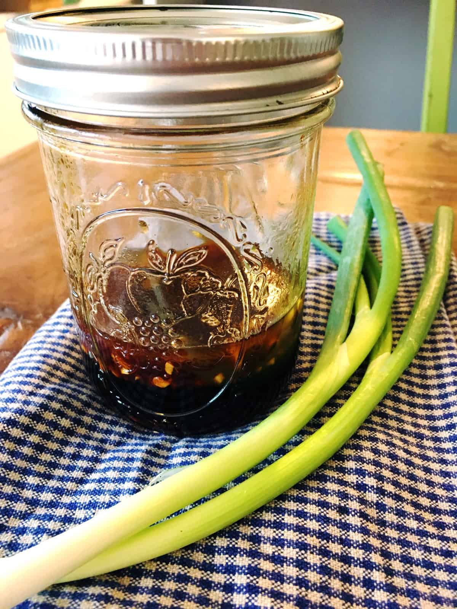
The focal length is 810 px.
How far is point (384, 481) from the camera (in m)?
0.201
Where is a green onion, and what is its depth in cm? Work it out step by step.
Pixel: (307, 447)
Opposite edges: (64, 578), (451, 246)
Size in the image = sqrt((451 - 64)**2 + (578 - 246)**2) = 510 px
True size ~ 12.4 cm
Depth = focal length * true size / size in the image = 810 * 12.4 / 510 = 19.7 cm
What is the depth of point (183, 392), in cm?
20.9
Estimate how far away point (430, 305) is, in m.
0.249
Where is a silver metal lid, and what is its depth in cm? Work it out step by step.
Pixel: (176, 60)
Opposite edges: (15, 60), (339, 60)
Size in the image = 339 - 15 = 324 px
True size ~ 6.7 cm
Depth = focal length * true size / size in the image = 810 * 6.7 / 324 = 16.8 cm
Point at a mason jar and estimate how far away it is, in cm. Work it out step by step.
Pixel: (180, 193)
Opposite edges: (168, 8), (198, 431)
Size in the image = sqrt((198 - 168)**2 + (431 - 8)**2) = 424 px
True size ~ 10.6 cm
Depth = focal length * true size / size in the image = 810 * 10.6 / 424 = 20.2 cm
